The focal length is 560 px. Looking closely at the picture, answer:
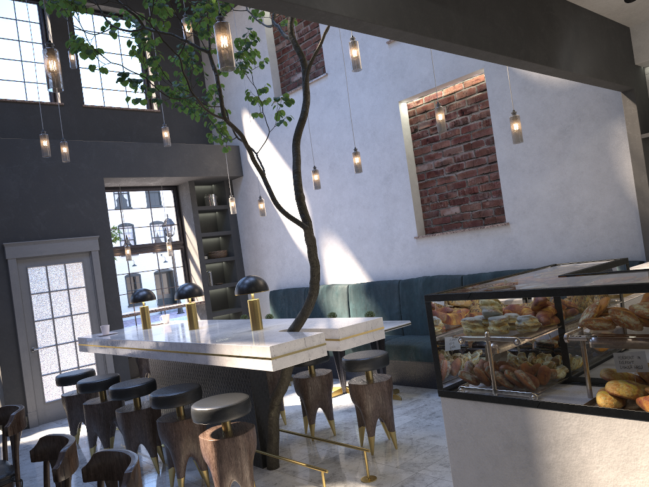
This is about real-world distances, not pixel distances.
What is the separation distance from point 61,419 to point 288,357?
4844 millimetres

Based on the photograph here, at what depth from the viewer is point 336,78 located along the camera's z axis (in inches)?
287

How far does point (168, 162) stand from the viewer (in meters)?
8.24

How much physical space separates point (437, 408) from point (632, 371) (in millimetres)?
3495

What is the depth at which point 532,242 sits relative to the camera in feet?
18.0

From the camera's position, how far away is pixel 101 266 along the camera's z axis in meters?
7.45

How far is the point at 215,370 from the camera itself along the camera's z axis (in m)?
4.66

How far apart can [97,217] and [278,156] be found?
2.66 m

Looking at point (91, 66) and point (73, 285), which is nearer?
point (91, 66)

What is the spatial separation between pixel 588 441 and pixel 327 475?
92.7 inches

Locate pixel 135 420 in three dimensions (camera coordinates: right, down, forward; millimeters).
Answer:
(-1486, 1345, 4414)

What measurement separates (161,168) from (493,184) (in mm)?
4730

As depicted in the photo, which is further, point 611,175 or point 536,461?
point 611,175

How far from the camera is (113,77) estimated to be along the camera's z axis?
8819 millimetres

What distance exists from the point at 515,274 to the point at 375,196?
13.5 ft

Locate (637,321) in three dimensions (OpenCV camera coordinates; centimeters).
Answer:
(102, 24, 183)

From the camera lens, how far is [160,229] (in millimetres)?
8858

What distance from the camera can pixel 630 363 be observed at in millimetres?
1861

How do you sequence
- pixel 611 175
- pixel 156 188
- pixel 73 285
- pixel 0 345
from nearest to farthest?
1. pixel 611 175
2. pixel 0 345
3. pixel 73 285
4. pixel 156 188

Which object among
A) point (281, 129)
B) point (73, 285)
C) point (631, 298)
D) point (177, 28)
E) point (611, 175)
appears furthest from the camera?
point (177, 28)

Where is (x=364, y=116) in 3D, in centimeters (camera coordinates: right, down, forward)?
(49, -164, 699)

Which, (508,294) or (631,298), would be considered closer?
(631,298)

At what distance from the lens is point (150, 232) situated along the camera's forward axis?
28.7 feet
